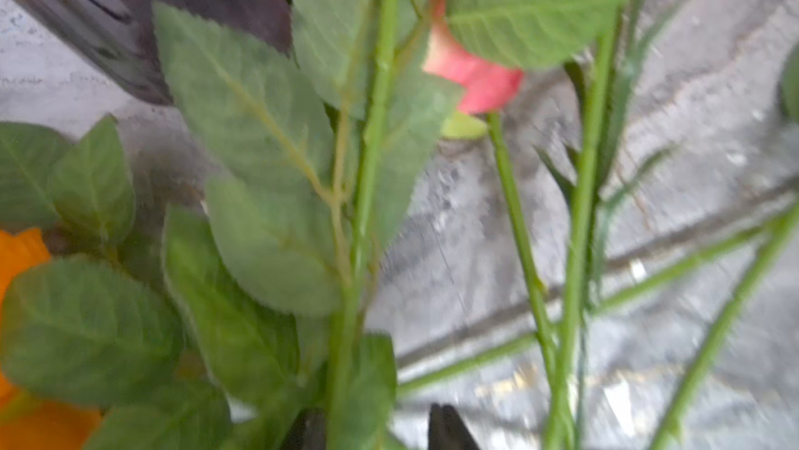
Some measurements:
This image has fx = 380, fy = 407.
How far must the jaws travel forward to reach the level of the leaf near (92, 336)? Answer in m. Number only.
Answer:
0.021
Do we move right or left to line up with the leaf near (92, 336)?
Answer:
left
How far should the fingers shift up or down, in the wrist frame, to be in line with the leaf near (92, 336)? Answer in m. Number only. Positive means up.
Answer:
0.005
